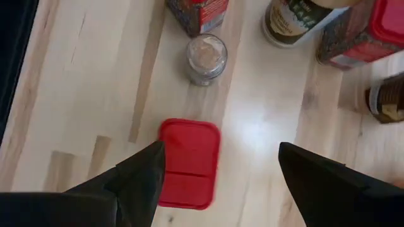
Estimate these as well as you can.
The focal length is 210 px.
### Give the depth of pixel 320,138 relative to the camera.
About 24.2 centimeters.

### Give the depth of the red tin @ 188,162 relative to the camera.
About 15.3 centimeters.

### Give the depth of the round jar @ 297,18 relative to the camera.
About 18.7 centimeters.

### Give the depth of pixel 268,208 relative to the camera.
About 23.5 centimeters.

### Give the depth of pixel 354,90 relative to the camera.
About 24.8 centimeters.

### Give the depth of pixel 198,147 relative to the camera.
About 15.5 centimeters.

